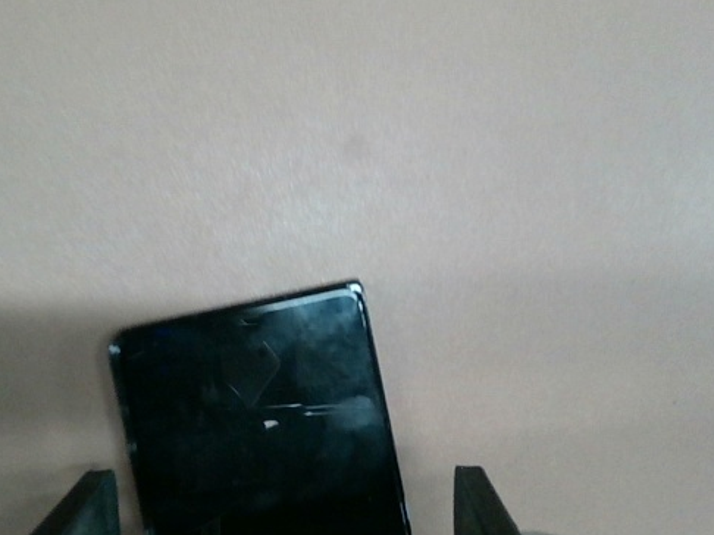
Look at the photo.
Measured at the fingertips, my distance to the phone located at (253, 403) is 24 mm.
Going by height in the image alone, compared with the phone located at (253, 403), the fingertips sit lower.
